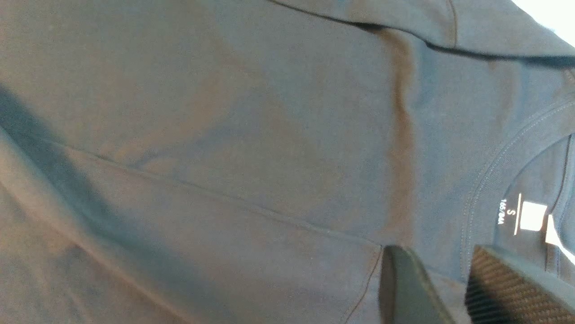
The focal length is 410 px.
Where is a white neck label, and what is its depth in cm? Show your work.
Position in the image: (532, 216)
Opposite edges: (499, 205), (542, 226)
Size in pixels = sqrt((542 - 499)^2 + (226 - 205)^2) = 48 px
True size ≈ 3.7 cm
Distance = focal length * true size / size in pixels = 410 * 3.7 / 48 = 31.6 cm
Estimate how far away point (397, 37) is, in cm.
30.3
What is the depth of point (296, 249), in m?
0.28
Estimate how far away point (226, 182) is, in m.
0.28
